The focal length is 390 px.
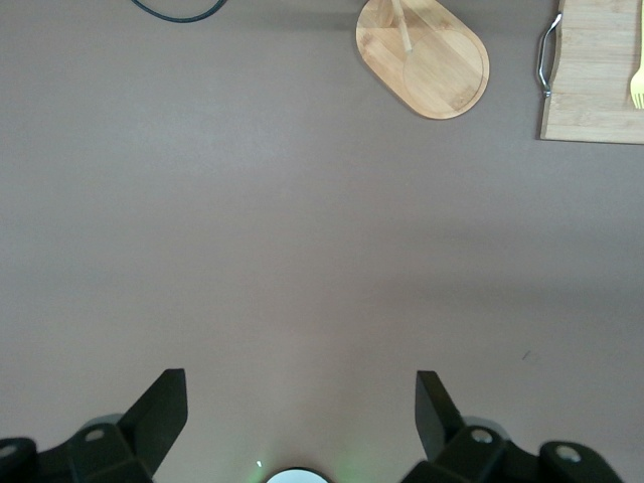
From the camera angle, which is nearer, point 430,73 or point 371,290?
point 430,73

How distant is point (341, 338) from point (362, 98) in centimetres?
39.7

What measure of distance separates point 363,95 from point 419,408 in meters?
0.55

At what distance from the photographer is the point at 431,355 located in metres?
0.67

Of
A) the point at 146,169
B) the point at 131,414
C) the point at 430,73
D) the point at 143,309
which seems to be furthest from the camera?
the point at 143,309

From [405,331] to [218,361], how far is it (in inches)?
13.06

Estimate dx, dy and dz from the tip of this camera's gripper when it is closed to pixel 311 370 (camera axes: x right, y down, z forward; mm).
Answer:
(-14, 158, 522)

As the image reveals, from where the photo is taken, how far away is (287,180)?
0.63 m

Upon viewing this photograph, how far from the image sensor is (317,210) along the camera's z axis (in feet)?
2.09

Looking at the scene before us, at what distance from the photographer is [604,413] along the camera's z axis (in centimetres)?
67.7

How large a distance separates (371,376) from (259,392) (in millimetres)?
204

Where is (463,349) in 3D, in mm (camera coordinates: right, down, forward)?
(238, 179, 669)

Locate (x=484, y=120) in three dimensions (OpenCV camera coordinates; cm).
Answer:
(24.7, -19.5, 60.2)

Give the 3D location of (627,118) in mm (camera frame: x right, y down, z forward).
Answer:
(451, -190, 578)

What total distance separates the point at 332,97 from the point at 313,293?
0.32 metres

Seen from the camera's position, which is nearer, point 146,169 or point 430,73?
point 430,73

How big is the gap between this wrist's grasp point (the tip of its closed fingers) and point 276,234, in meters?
0.49

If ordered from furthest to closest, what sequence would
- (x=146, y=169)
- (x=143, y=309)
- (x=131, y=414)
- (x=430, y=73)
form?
1. (x=143, y=309)
2. (x=146, y=169)
3. (x=430, y=73)
4. (x=131, y=414)

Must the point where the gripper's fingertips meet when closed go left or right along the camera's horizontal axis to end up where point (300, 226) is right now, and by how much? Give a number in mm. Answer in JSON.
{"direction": "left", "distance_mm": 30}

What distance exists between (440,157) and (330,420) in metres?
0.49

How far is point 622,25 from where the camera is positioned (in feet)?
1.82

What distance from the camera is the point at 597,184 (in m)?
0.61

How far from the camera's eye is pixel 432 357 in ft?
2.21

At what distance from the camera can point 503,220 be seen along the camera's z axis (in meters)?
0.63

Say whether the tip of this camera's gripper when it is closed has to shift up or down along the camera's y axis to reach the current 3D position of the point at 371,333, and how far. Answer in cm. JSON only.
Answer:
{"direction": "down", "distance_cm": 8.9}

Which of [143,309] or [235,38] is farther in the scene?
[143,309]

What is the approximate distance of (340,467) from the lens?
28.30 inches
